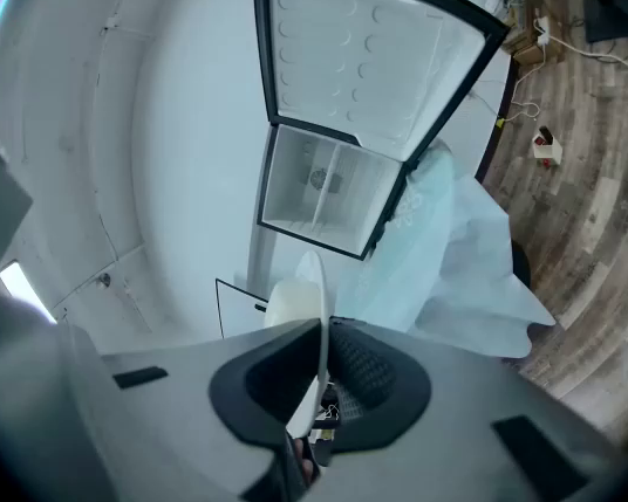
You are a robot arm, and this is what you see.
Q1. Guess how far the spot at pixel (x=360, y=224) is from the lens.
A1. 774mm.

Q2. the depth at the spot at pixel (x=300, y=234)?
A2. 653mm.

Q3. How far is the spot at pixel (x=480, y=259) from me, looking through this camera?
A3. 245mm.

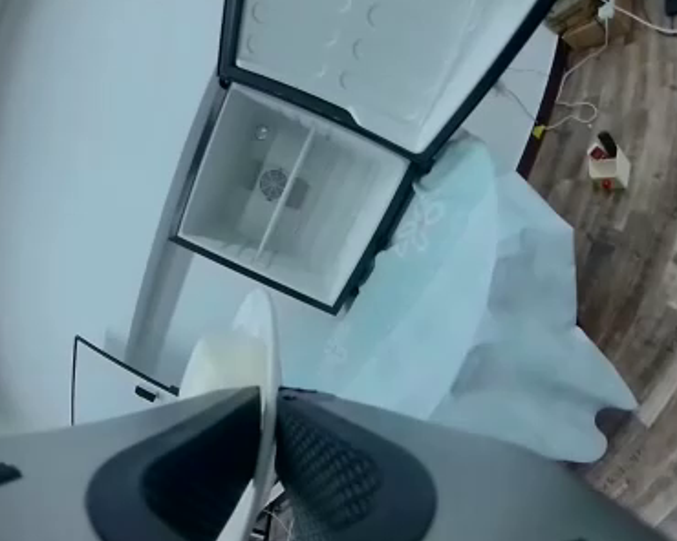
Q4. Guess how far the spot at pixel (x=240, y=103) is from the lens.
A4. 517mm.

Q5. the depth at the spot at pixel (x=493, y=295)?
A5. 308mm.

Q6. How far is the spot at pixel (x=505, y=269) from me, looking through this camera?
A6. 317mm.

